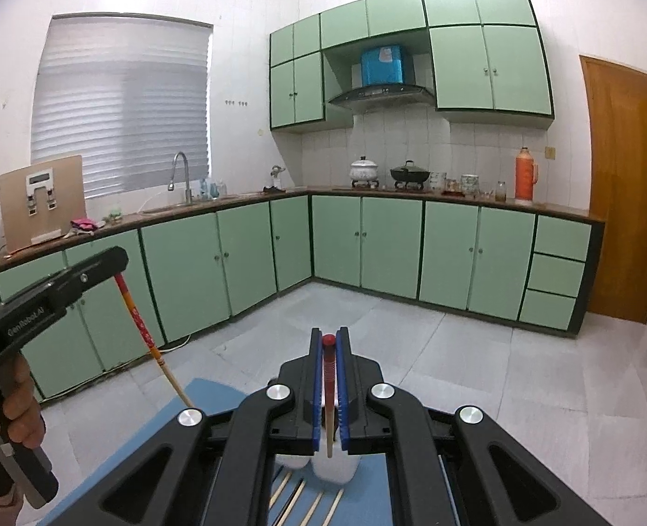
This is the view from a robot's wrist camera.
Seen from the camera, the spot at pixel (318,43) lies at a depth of 1901 millimeters.
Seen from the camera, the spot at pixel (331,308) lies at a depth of 2020 millimeters.
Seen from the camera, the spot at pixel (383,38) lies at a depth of 1628 millimeters.
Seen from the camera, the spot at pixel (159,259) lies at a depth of 1374 millimeters.
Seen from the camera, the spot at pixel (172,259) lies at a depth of 1439 millimeters.
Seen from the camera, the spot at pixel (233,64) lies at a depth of 1991 millimeters.
